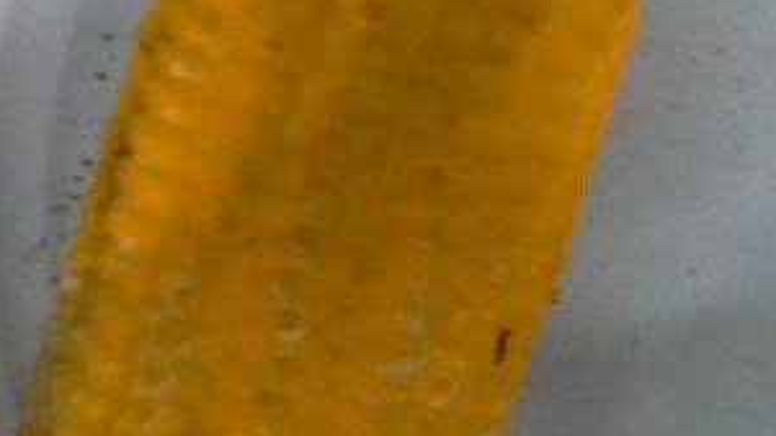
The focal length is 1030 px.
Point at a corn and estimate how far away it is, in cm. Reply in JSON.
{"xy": [354, 130], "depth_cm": 8.7}
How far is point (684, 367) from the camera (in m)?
0.12
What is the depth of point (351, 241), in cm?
8.8
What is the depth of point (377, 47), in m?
0.09
